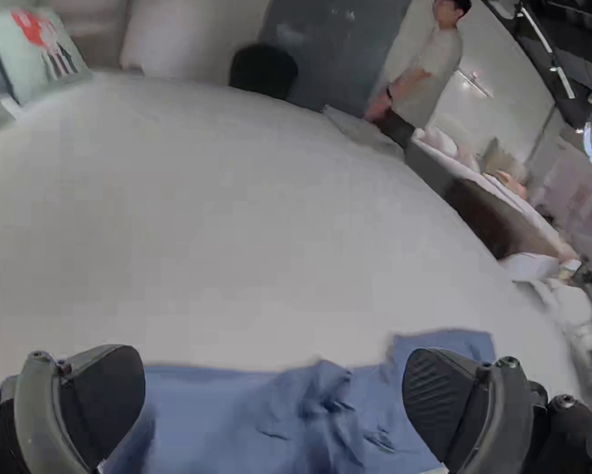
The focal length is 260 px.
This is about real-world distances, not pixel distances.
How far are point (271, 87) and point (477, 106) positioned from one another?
3292mm

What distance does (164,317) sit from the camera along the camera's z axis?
20.9cm

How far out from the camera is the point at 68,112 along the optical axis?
414mm

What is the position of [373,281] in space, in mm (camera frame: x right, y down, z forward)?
(113, 65, 359)

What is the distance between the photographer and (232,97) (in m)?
0.916

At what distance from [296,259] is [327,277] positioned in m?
0.047

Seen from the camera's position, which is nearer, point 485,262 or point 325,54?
point 485,262

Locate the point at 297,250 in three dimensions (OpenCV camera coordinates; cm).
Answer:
(0.2, 1.9, 35.0)

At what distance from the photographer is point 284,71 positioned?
157.4cm

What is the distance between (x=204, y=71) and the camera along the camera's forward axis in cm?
207.2

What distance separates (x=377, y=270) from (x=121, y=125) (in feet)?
1.953

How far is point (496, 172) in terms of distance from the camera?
11.623 feet

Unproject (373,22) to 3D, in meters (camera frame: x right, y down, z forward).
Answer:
(0.891, -2.300, 2.063)

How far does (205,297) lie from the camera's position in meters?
0.243

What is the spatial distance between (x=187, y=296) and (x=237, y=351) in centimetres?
7.5

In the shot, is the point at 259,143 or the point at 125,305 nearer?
the point at 125,305

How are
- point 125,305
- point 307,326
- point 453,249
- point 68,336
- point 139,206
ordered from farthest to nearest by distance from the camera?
1. point 453,249
2. point 139,206
3. point 307,326
4. point 125,305
5. point 68,336

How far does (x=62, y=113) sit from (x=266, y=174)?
0.550 m

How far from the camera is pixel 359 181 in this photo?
2.111ft

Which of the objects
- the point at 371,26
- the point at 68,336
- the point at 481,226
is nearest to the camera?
the point at 68,336

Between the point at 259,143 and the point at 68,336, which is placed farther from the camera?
the point at 259,143

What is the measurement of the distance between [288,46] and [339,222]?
254.6 cm

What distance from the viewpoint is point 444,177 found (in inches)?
71.75
